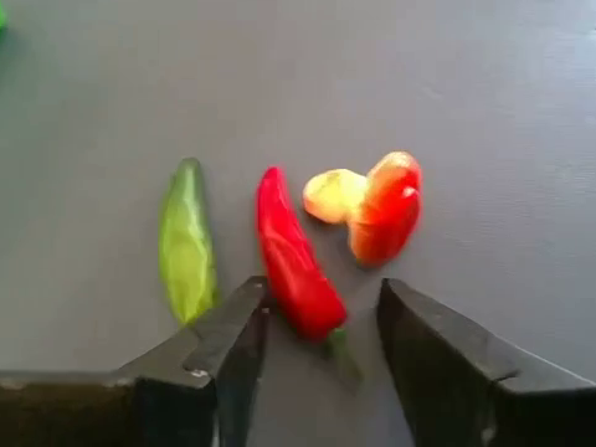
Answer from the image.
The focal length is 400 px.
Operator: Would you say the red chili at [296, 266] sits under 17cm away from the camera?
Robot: yep
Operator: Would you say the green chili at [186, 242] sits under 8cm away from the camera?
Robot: nope
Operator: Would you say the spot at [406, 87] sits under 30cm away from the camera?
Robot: yep
